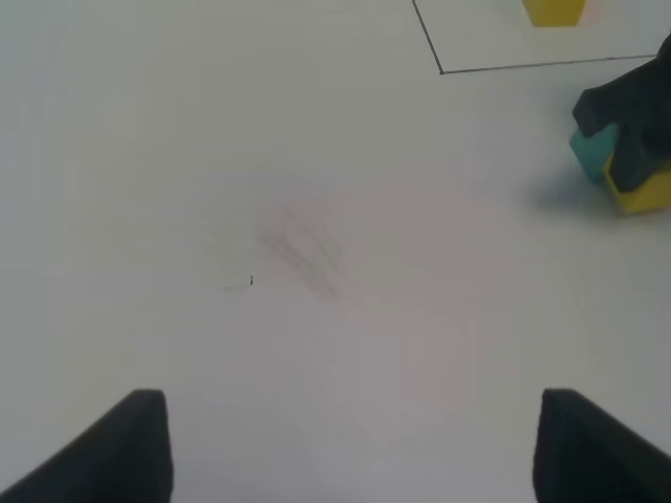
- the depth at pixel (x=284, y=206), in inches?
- 17.4 inches
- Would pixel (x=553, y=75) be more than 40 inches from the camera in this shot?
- Nope
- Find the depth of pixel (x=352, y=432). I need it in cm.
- 35.5 centimetres
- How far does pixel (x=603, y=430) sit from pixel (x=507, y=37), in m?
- 0.526 metres
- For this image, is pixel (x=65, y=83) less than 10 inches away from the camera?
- Nope
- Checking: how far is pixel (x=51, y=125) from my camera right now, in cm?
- 47.2 centimetres
